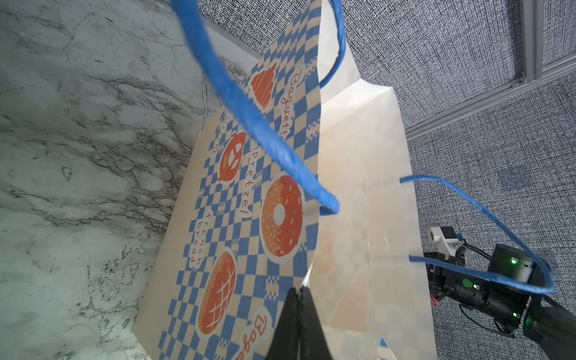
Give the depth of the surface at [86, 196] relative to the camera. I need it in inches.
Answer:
Approx. 9.3 inches.
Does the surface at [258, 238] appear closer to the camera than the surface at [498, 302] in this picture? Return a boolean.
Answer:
True
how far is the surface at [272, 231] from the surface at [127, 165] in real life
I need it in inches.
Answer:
Approx. 10.6 inches.
